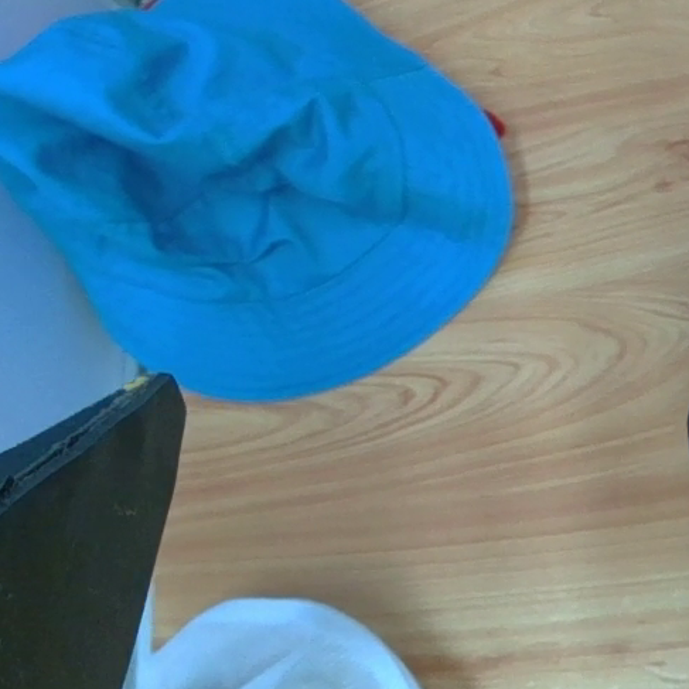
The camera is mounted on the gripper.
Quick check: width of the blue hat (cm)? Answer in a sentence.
The physical width of the blue hat comes out to 20.6 centimetres.
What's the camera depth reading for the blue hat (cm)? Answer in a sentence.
The camera depth at the blue hat is 39.7 centimetres.
